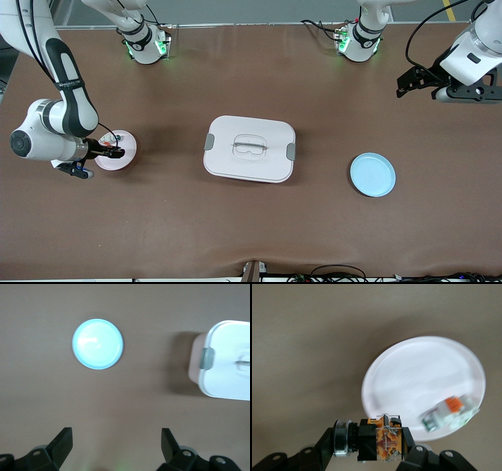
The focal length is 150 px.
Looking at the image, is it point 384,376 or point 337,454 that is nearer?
point 337,454

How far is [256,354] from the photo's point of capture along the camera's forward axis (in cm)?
24.5

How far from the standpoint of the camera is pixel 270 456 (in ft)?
0.333

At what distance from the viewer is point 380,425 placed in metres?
0.147

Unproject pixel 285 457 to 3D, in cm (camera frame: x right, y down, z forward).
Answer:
(-6.5, 5.5, 10.4)

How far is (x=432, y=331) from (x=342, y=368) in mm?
149

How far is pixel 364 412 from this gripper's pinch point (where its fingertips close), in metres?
0.116

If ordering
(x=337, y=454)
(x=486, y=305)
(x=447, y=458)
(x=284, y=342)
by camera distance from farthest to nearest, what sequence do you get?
(x=284, y=342) → (x=486, y=305) → (x=337, y=454) → (x=447, y=458)

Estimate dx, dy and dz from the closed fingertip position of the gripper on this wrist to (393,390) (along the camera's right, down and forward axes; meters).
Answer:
(0.037, -0.039, 0.087)

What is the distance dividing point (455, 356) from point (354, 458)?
292mm

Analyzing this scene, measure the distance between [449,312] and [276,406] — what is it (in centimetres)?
33.5

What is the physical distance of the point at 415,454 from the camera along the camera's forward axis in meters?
0.104

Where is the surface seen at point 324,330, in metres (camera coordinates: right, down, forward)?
(-0.078, -0.071, 0.222)

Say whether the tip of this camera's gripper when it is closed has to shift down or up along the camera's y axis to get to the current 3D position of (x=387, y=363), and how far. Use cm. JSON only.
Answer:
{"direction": "up", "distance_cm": 8.2}

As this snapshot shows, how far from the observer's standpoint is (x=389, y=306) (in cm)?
20.3

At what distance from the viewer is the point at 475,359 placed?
0.213 m

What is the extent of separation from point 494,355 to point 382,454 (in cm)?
21.4

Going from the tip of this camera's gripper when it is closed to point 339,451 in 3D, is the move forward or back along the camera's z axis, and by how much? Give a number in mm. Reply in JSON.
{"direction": "back", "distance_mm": 26}

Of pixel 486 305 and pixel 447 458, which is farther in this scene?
pixel 486 305

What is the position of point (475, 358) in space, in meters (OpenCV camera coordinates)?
(0.139, -0.028, 0.212)

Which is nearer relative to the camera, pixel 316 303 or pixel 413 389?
pixel 316 303

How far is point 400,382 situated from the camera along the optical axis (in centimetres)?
24.4

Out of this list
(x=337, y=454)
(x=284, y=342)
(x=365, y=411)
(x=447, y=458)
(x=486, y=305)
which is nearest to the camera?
(x=447, y=458)

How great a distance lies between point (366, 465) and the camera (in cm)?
34.0

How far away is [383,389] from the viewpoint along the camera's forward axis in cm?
25.1

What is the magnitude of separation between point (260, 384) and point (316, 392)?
0.102 m

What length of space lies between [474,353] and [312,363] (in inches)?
9.90
